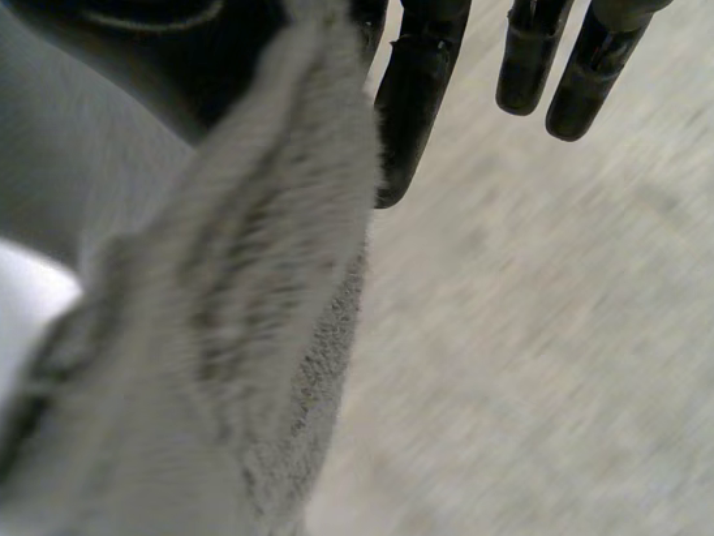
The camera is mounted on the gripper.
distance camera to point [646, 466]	19.0 inches
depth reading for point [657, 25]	21.3 inches
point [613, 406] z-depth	19.7 inches
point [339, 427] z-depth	22.8 inches
